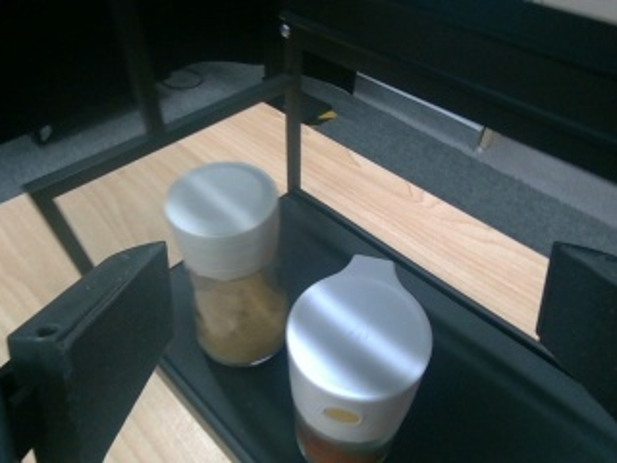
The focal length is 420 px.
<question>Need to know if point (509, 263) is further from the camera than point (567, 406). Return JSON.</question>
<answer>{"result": true}</answer>
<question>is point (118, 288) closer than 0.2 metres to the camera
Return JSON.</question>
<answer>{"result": true}</answer>
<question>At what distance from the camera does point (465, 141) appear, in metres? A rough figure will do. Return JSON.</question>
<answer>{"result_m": 1.67}</answer>
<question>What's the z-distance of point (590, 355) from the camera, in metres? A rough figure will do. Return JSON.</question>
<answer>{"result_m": 0.08}</answer>
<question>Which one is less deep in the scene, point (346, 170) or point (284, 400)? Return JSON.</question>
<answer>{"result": "point (284, 400)"}</answer>
